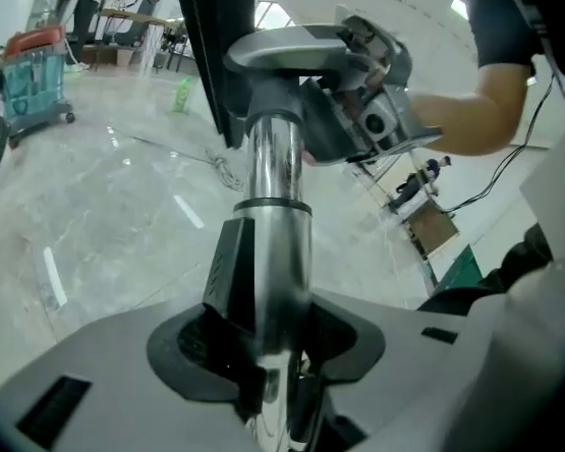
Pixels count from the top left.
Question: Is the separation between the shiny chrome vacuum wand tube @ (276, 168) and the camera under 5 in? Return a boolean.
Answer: true

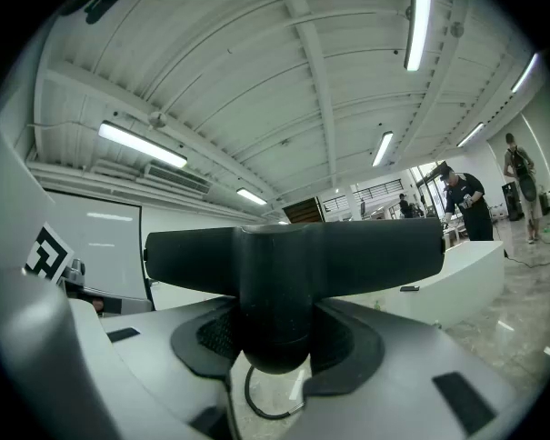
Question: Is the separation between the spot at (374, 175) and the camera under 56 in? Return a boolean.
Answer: false

